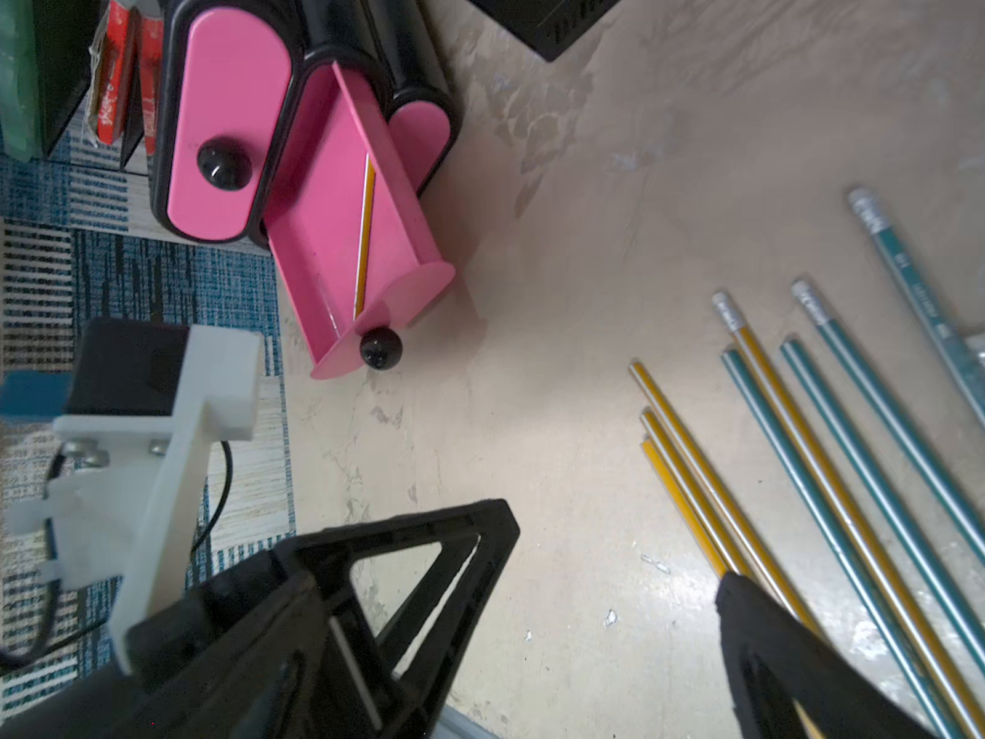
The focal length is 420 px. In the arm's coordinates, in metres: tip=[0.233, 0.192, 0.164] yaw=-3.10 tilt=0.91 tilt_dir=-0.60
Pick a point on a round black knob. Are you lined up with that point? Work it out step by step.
Round black knob: pixel (223, 162)
Where the gripper would land if lowered straight down: (744, 487)
Offset right in the picture ≈ -0.264 m
Offset up in the picture ≈ 0.180 m
Picture right, in the arm's axes = (cos(yaw), sin(yaw)) = (cos(-3.10), sin(-3.10)) = (-0.999, -0.042)
Picture up, in the arm's axes = (-sin(yaw), cos(yaw)) = (0.042, -0.999)
Move = offset right * picture right + offset up * picture up = -0.264 * (-0.999, -0.042) + 0.180 * (0.042, -0.999) = (0.271, -0.169) m
Goal = tip + move = (0.233, 0.192) + (0.271, -0.169) = (0.504, 0.023) m
Length of the move = sqrt(0.271^2 + (-0.169)^2) = 0.319 m
Lined up (within 0.02 m)? 0.319 >= 0.02, so no
